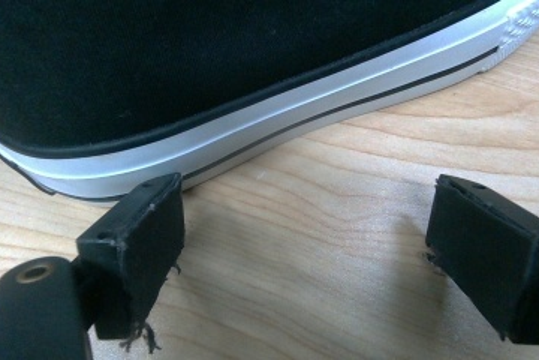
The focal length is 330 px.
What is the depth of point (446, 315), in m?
0.093
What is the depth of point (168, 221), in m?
0.077
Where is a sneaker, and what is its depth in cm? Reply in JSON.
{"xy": [119, 93], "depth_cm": 7.4}
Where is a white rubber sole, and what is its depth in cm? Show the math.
Pixel: (464, 48)
Opposite edges: (30, 178), (515, 48)
Size in pixels = sqrt((515 - 30)**2 + (178 - 48)**2) = 502 px
True size ~ 17.1 cm
Depth = focal length * true size / size in pixels = 330 * 17.1 / 502 = 11.2 cm
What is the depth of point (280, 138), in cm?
11.5
